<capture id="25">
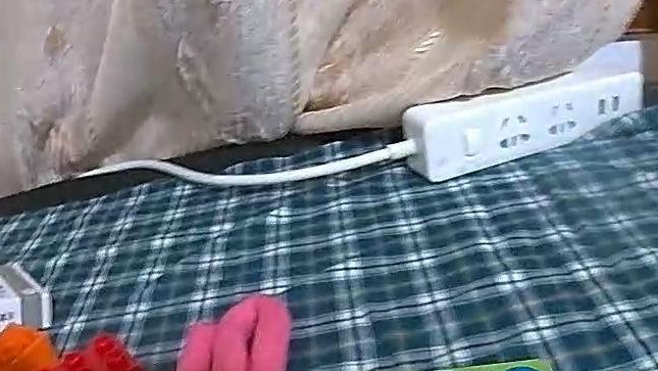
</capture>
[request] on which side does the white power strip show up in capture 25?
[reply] Right.
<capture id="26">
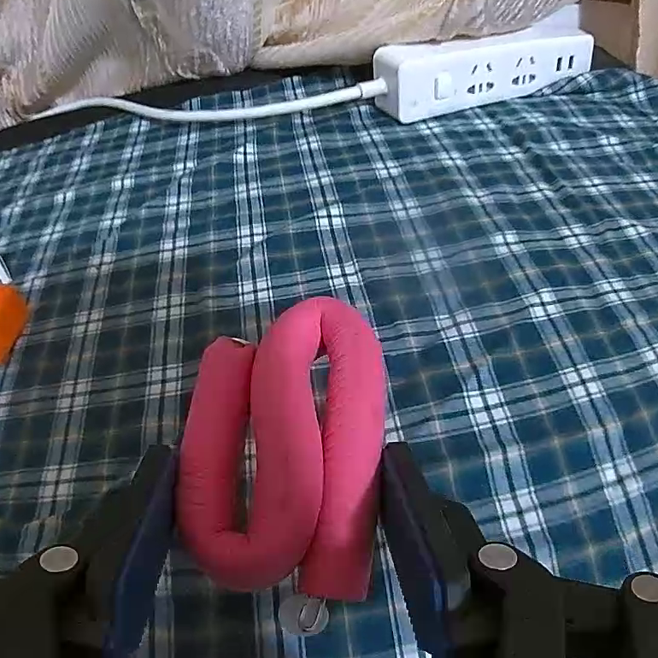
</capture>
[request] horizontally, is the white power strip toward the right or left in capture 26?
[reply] Right.
